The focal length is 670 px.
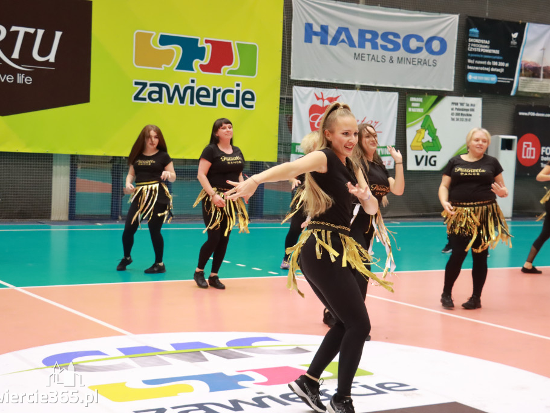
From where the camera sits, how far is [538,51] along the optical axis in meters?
16.0

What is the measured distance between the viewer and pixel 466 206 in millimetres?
6792

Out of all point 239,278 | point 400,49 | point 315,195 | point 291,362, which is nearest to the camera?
point 315,195

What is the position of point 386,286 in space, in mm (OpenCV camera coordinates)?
(700, 504, 4230)

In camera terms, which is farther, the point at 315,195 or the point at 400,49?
the point at 400,49

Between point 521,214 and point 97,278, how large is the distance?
39.9 feet

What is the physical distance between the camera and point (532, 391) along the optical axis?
429 centimetres

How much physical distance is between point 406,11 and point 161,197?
8799 mm

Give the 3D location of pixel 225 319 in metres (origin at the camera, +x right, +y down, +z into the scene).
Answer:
(-0.44, 1.01, 6.04)

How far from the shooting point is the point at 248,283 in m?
7.89

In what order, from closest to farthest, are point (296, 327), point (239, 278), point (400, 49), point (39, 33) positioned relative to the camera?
point (296, 327), point (239, 278), point (39, 33), point (400, 49)

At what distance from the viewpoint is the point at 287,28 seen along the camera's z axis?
45.2 ft

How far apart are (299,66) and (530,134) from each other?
6235 millimetres

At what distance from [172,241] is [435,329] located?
5802 mm

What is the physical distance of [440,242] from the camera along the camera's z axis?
12.1 meters

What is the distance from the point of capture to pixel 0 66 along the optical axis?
11.4 metres

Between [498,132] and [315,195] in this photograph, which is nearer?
[315,195]

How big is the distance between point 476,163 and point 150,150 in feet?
12.6

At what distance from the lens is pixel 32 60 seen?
461 inches

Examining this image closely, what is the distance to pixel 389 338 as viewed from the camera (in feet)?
18.4

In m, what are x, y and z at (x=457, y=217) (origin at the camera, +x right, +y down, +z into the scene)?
(1.84, 0.11, 6.81)

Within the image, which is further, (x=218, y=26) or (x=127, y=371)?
(x=218, y=26)

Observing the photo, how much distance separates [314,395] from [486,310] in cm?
360
